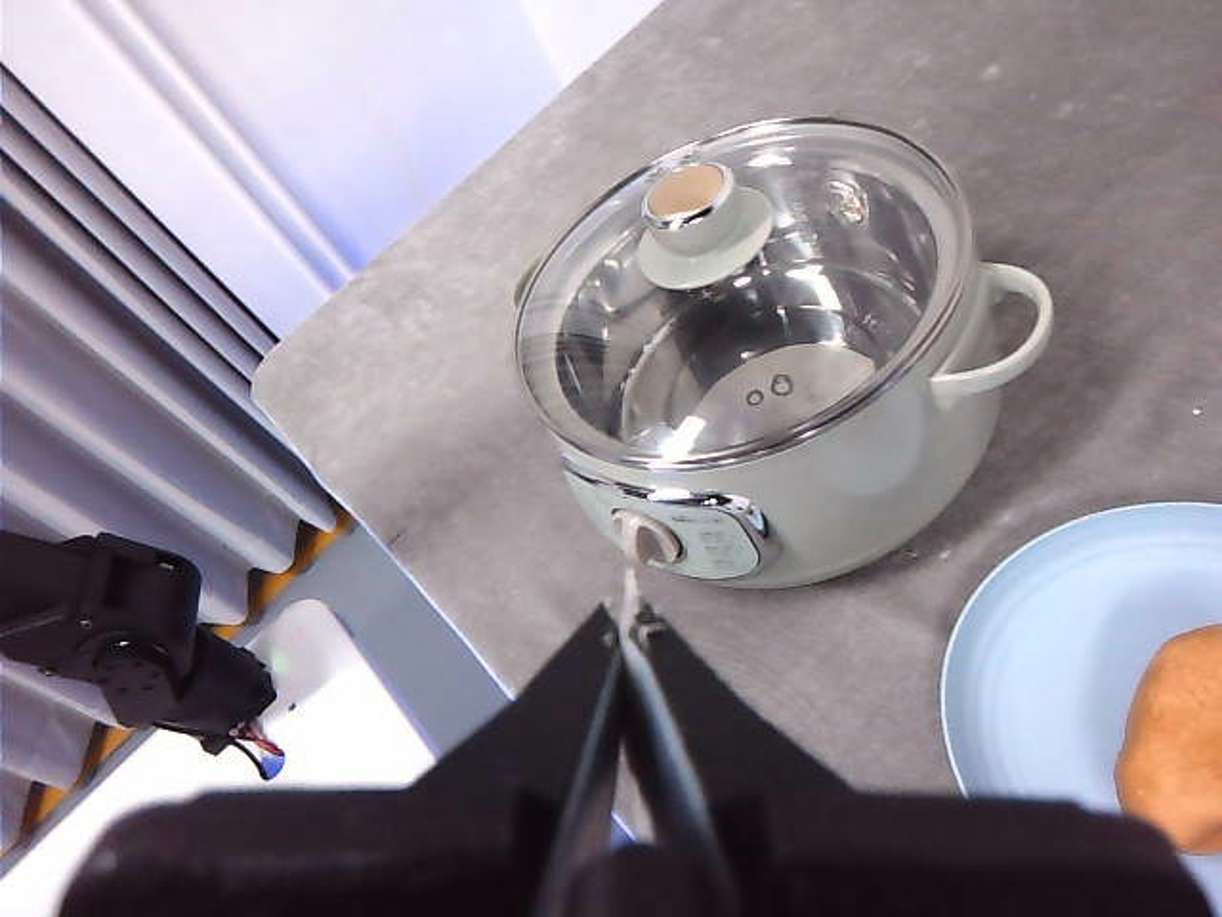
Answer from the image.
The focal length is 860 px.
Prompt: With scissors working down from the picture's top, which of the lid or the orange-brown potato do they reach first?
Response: the lid

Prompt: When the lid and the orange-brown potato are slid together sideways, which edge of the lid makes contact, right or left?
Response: right

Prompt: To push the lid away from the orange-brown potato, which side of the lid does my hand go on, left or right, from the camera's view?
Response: right

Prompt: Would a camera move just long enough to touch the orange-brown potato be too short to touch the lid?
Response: yes

